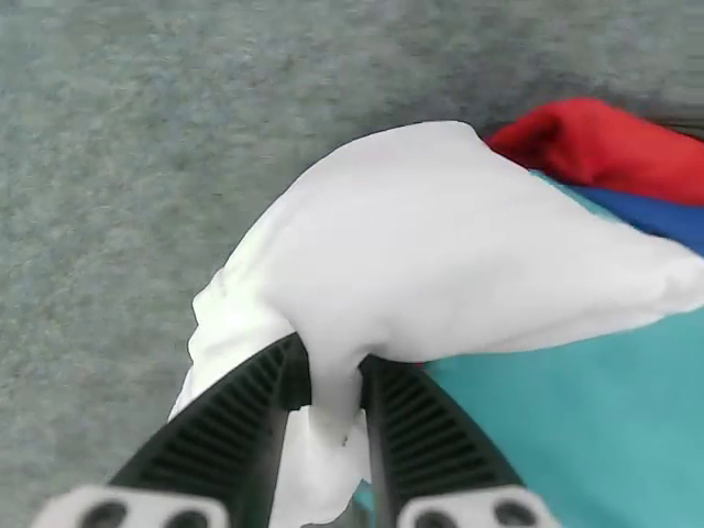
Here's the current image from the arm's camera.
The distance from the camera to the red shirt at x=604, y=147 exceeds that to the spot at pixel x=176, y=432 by 12.1 centimeters.
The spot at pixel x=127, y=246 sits 25.9 centimeters from the camera.
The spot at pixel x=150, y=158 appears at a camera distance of 26.2 centimeters.
